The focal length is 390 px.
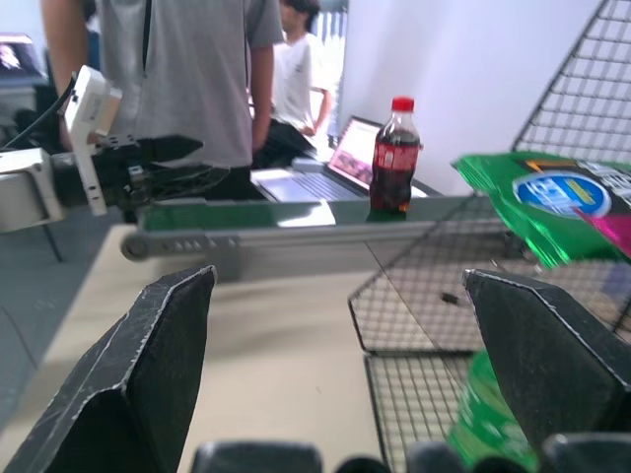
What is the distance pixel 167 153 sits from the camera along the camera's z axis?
15.14 inches

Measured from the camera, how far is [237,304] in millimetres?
457

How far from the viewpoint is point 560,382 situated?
0.067 metres

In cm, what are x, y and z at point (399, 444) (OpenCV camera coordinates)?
(7.2, 16.9, 31.0)

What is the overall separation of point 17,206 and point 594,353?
0.384m

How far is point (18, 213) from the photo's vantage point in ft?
1.039

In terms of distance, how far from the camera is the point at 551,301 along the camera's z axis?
2.86 inches

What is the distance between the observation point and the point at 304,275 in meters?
0.519

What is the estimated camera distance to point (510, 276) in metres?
0.089

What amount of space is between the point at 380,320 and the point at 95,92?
0.352 m

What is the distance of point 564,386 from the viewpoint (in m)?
0.067

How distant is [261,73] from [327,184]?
428mm

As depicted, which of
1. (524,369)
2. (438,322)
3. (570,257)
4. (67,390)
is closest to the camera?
(67,390)

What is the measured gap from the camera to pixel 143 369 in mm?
59

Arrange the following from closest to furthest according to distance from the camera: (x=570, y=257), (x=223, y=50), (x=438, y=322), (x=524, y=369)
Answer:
(x=524, y=369)
(x=570, y=257)
(x=438, y=322)
(x=223, y=50)

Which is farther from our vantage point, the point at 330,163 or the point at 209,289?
the point at 330,163

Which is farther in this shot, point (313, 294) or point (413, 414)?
point (313, 294)

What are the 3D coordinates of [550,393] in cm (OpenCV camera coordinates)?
(4.4, 2.9, 7.0)

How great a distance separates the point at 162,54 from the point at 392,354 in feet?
2.651

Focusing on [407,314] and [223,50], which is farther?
[223,50]

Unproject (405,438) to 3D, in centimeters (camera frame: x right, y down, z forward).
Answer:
(7.8, 16.6, 31.6)

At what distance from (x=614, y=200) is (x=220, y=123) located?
851 mm

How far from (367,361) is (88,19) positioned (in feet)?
3.030
